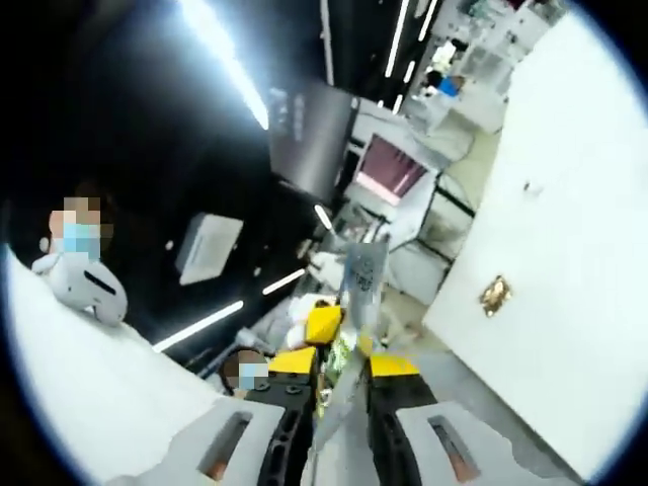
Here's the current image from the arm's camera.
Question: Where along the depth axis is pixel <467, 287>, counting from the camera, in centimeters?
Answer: 38.4 centimeters

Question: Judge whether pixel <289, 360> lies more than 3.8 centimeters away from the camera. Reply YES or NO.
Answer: YES

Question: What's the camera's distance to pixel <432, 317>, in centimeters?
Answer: 45.4 centimeters

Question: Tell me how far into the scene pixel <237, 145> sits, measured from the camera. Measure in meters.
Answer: 2.186 meters

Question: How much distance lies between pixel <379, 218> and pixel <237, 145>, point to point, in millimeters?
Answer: 1988 millimeters

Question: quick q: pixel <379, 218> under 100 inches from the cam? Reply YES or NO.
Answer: YES

